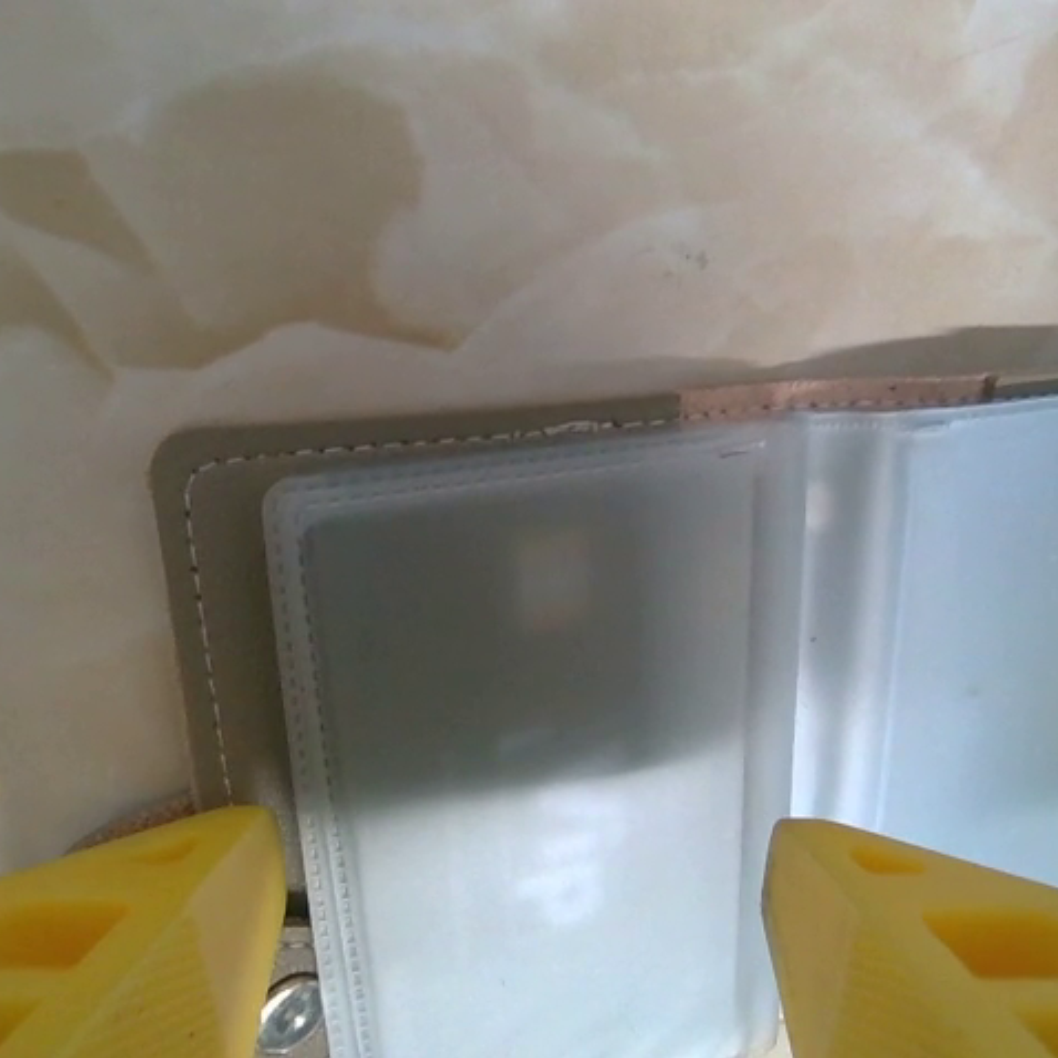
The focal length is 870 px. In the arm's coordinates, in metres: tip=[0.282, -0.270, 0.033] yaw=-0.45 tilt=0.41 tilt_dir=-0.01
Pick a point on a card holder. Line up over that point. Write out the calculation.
Card holder: pixel (574, 658)
Going straight down, the gripper lands at: (486, 793)
Offset right in the image ~ 0.011 m
Offset up in the image ~ 0.016 m
Image right, in the arm's axes = (cos(yaw), sin(yaw)) = (cos(-0.45), sin(-0.45)) = (0.900, -0.435)
Image up, in the arm's axes = (-sin(yaw), cos(yaw)) = (0.435, 0.900)
Move = offset right * image right + offset up * image up = 0.011 * (0.900, -0.435) + 0.016 * (0.435, 0.900) = (0.017, 0.010) m
Target = tip + move = (0.282, -0.270) + (0.017, 0.010) = (0.299, -0.260) m
Length of the move = sqrt(0.017**2 + 0.010**2) = 0.01972 m
Lined up before moving (within 0.02 m)? 0.01972 < 0.02, so yes
